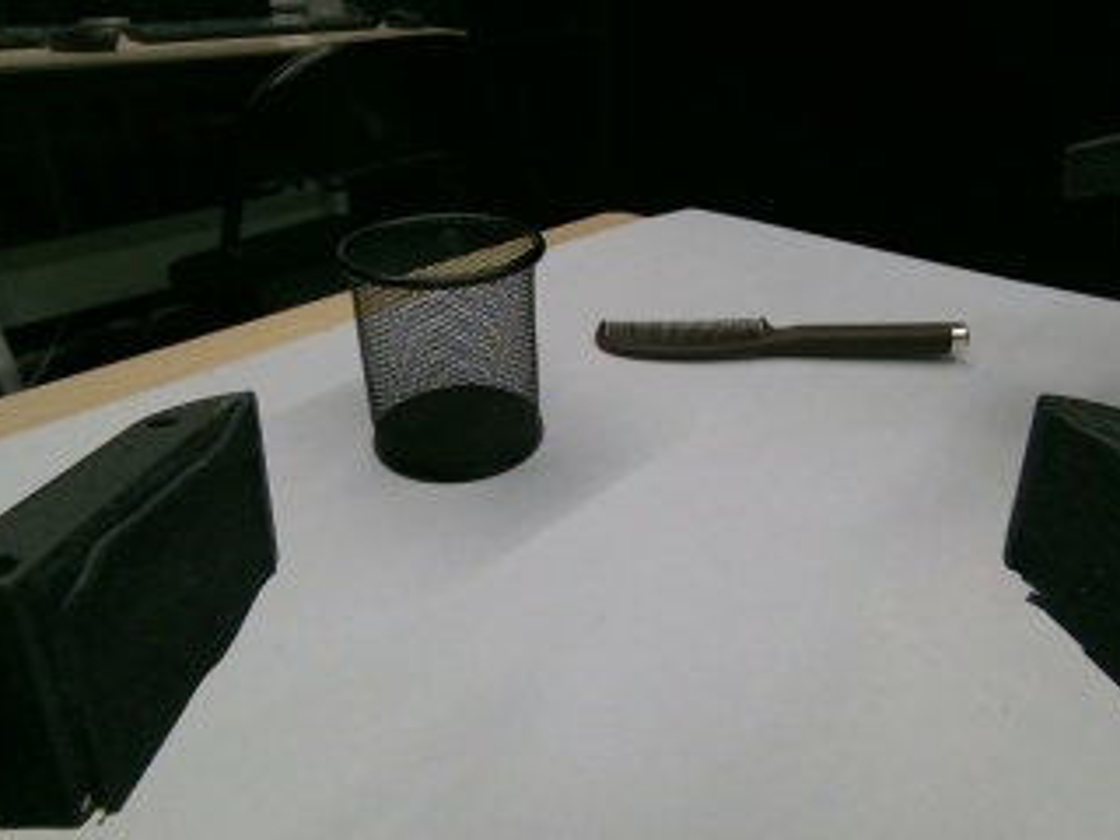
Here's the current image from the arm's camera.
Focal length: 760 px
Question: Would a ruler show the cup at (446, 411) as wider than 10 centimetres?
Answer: no

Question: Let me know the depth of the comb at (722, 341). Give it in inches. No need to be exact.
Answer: Roughly 18 inches.

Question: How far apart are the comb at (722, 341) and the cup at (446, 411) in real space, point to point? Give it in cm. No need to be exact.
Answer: My estimate is 19 centimetres.

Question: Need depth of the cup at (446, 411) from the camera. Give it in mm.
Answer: The cup at (446, 411) sits about 328 millimetres away.

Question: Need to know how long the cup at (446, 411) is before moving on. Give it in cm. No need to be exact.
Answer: Estimated 13 centimetres.

